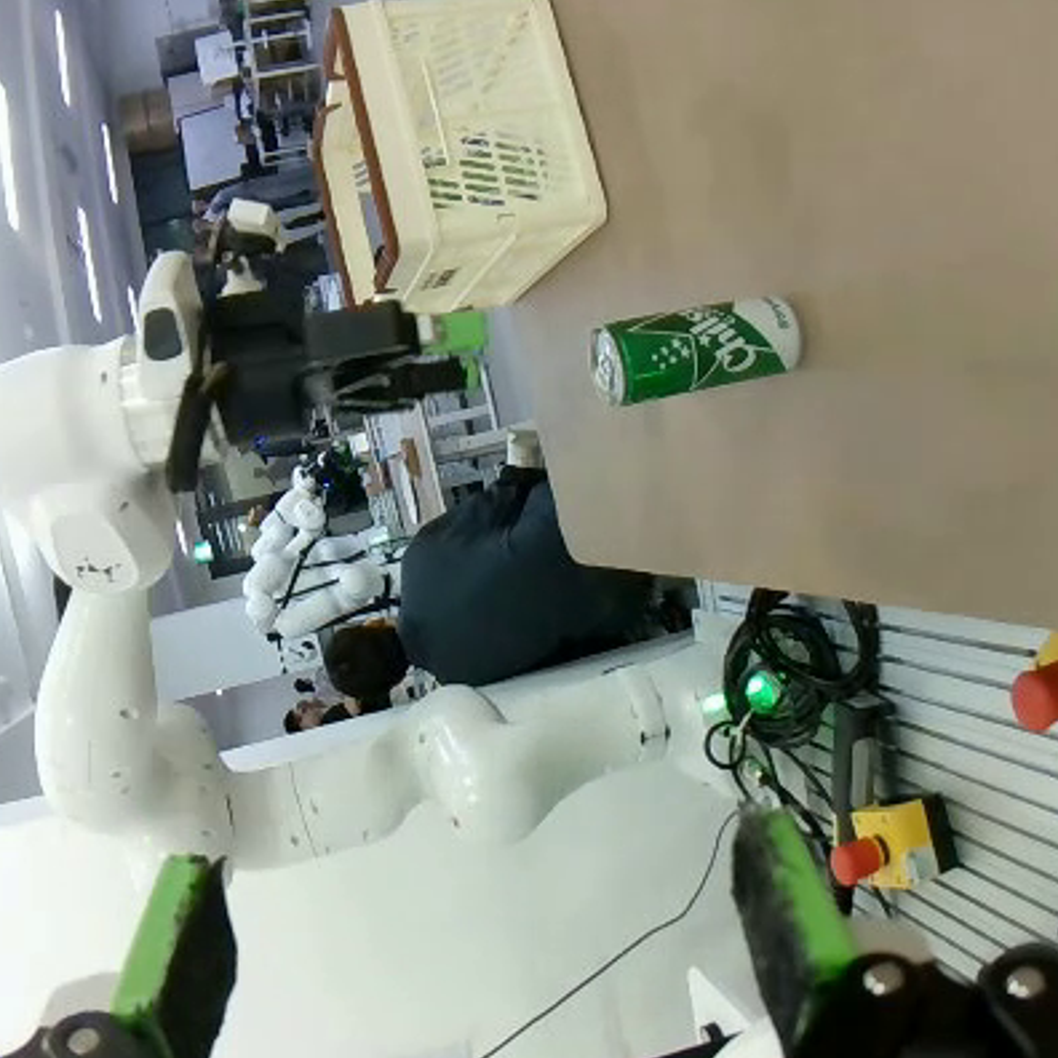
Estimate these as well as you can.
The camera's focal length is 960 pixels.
Pick the nearer of the green can @ (650, 356) and the basket @ (450, 148).
[A] the basket [B] the green can
Answer: B
Is the green can @ (650, 356)'s width under 1 in?
[A] Yes [B] No
Answer: B
